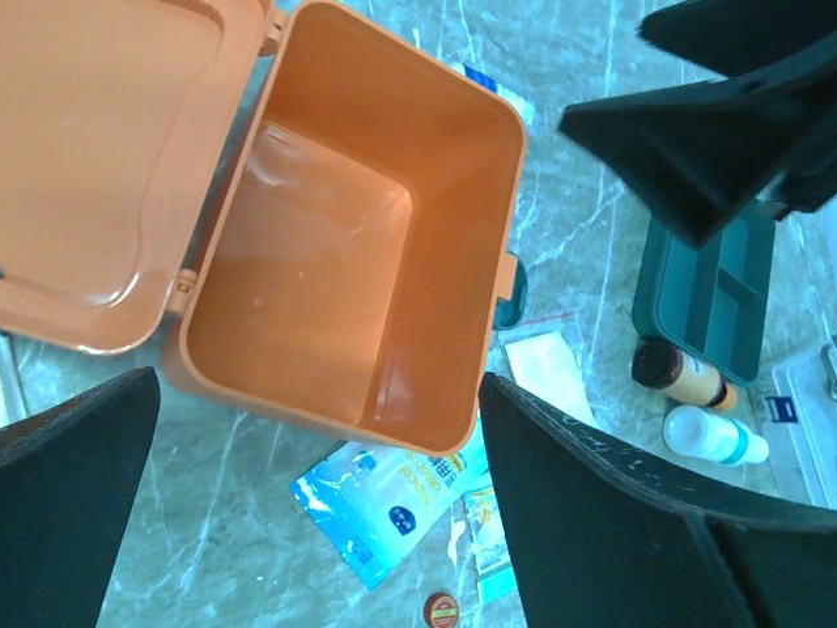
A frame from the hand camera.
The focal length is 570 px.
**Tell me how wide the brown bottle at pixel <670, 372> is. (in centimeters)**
4.1 centimeters

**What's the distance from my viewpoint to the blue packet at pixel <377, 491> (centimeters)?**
39.7 centimeters

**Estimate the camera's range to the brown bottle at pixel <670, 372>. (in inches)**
19.3 inches

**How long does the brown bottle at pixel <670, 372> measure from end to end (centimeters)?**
11.0 centimeters

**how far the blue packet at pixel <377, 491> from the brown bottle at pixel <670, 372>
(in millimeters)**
288 millimeters

